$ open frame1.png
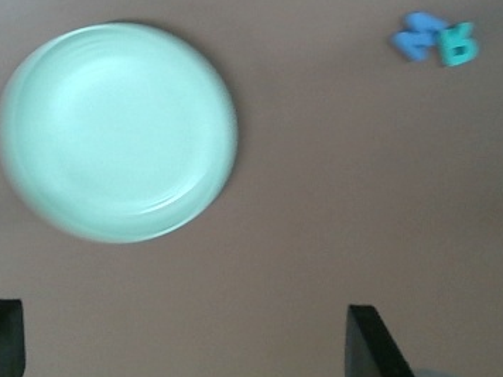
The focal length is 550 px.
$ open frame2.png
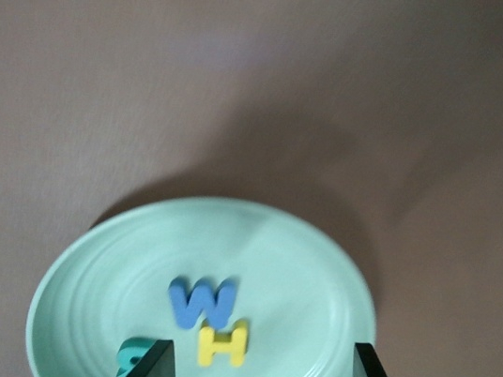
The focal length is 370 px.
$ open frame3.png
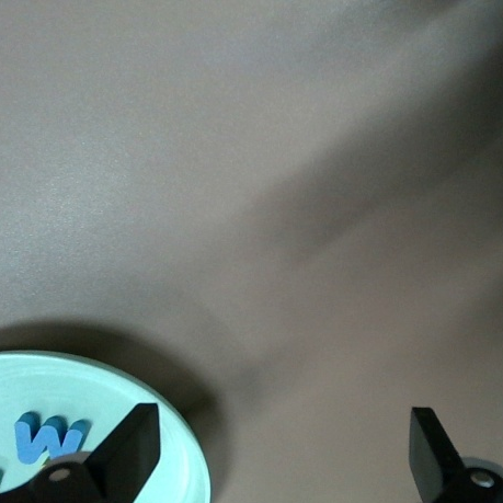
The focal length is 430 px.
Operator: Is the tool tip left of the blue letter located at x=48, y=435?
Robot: no
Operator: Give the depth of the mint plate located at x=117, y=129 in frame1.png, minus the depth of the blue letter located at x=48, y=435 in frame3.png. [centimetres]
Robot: 24.1 centimetres
